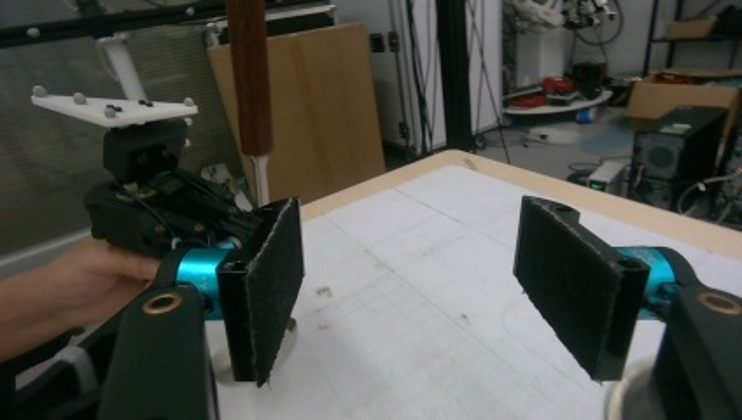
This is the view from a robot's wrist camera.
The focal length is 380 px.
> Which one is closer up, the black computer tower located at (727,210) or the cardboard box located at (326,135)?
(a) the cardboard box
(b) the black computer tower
(b)
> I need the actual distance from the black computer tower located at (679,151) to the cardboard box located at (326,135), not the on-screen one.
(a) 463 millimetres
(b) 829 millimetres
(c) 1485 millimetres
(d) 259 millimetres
(c)
